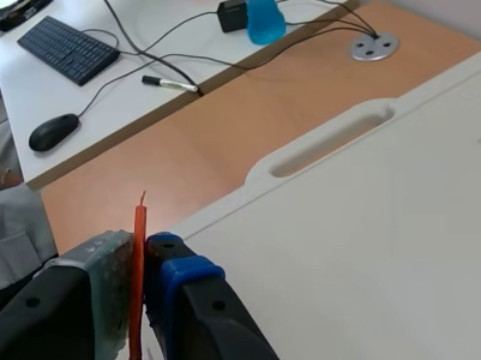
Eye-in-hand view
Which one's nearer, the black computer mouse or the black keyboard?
black computer mouse
